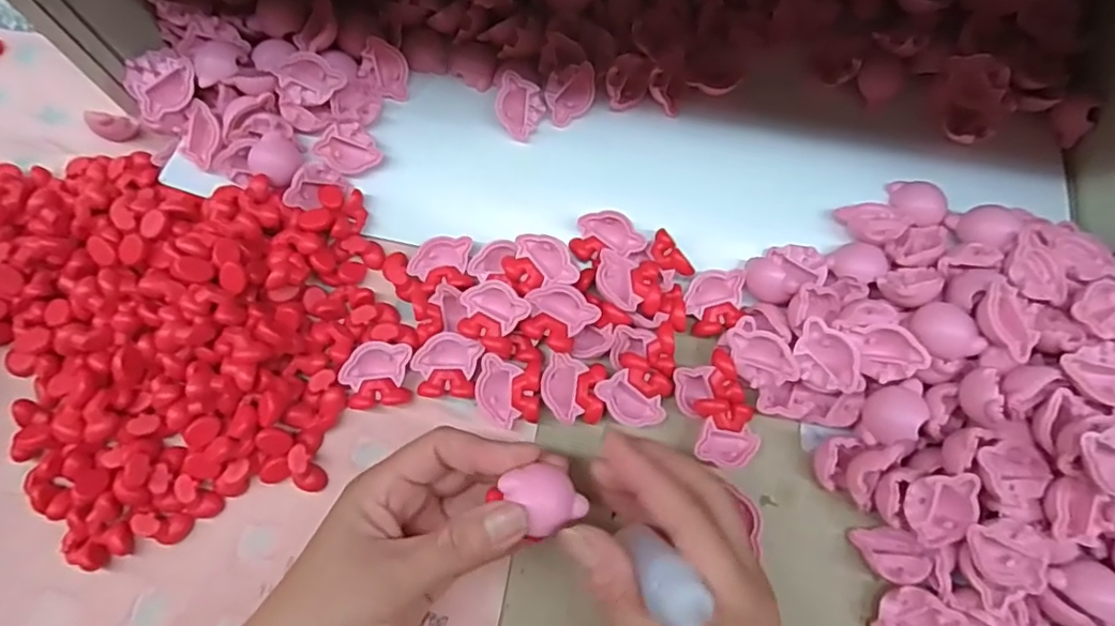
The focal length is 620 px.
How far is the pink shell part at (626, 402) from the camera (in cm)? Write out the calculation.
Edges: (601, 380), (657, 424)
Physical size ≈ 3.7 cm
Size in pixels = √((657 − 601)² + (424 − 380)²) = 71 px
Distance = focal length × physical size / size in pixels = 620 × 3.7 / 71 = 32.3 cm
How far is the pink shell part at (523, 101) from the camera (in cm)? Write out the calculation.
Edges: (517, 72), (517, 141)
Physical size ≈ 4.1 cm
Size in pixels = 141 − 72 = 69 px
Distance = focal length × physical size / size in pixels = 620 × 4.1 / 69 = 36.8 cm
